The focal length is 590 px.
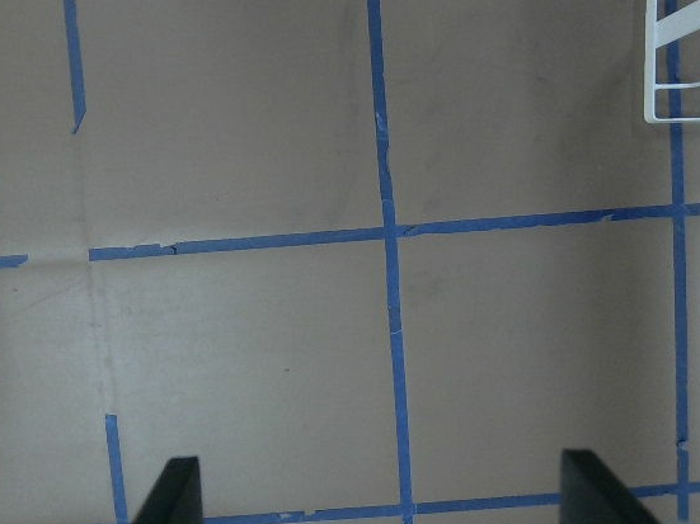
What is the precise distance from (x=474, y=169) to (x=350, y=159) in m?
0.102

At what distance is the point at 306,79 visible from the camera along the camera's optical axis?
1.546ft

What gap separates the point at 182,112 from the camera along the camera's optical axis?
471mm

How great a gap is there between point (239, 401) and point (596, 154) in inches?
14.21

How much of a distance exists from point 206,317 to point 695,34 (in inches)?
18.07

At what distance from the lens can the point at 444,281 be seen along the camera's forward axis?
1.624 ft

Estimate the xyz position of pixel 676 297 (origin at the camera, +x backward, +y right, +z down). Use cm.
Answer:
(-50.3, 27.4, 3.0)

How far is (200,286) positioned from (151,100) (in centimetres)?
15.5

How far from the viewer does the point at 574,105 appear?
481 millimetres

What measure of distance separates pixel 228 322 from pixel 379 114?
0.213m

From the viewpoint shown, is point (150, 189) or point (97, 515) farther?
point (97, 515)

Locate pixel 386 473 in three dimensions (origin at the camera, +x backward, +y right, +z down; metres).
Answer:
(-0.513, 0.032, 0.183)

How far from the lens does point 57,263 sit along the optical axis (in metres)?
0.483

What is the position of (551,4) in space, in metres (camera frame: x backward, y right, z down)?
(-0.471, 0.160, -0.205)

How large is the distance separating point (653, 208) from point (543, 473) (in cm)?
24.4

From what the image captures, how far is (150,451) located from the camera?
50.4cm

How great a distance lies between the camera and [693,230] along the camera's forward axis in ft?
1.629

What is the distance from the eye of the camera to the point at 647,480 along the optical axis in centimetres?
52.1

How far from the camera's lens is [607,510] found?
0.122 meters
